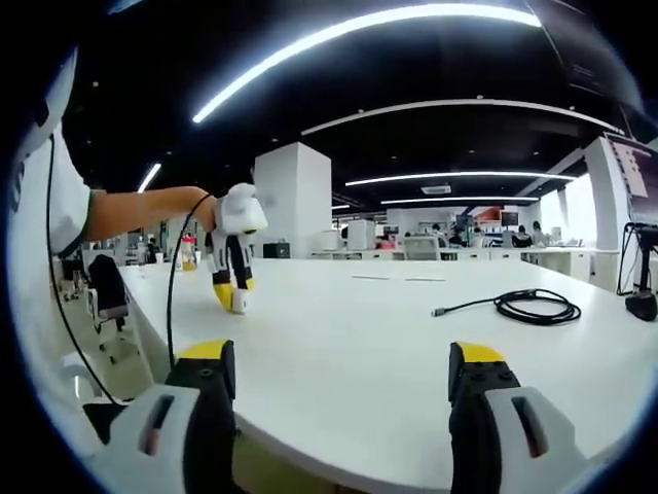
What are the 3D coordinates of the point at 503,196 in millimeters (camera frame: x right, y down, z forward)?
(4606, -1572, 4773)

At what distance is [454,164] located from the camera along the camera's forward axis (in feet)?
13.587

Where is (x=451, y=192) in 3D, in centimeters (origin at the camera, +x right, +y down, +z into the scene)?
(305.3, -161.0, 529.7)

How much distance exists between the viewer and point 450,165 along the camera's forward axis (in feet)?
13.813

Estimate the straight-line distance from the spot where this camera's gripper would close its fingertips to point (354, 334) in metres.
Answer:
0.137

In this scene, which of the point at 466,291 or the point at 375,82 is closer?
the point at 466,291

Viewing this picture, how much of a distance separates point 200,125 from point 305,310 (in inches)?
141.15

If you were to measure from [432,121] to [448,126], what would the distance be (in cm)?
31.8

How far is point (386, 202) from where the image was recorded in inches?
217.28

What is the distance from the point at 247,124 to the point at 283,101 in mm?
778

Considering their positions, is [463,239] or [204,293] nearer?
[204,293]

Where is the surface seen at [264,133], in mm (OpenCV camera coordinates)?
(-1267, -1958, 3065)

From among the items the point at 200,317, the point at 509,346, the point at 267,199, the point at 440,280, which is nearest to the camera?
the point at 509,346

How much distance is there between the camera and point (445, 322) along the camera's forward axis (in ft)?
0.881

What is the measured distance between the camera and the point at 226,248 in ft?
1.107

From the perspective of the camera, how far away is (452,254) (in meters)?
2.371

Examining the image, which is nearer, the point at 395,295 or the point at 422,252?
the point at 395,295

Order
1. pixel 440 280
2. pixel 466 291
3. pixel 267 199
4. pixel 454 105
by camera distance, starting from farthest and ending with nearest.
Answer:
1. pixel 267 199
2. pixel 454 105
3. pixel 440 280
4. pixel 466 291

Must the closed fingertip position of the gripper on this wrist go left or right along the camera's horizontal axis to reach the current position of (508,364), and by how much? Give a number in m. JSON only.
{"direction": "right", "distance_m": 0.143}

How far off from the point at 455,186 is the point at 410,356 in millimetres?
6182

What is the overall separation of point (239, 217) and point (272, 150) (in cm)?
392.6

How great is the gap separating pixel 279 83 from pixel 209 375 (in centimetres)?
291.8

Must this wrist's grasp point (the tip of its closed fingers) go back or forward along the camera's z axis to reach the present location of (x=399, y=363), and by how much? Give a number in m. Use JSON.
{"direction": "forward", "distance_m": 0.053}

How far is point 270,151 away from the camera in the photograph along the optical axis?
11.857 feet

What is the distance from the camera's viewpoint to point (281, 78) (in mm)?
1901

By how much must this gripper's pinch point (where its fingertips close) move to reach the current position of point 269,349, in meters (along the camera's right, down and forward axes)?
(-0.090, 0.053, 0.085)

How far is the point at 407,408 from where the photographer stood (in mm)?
116
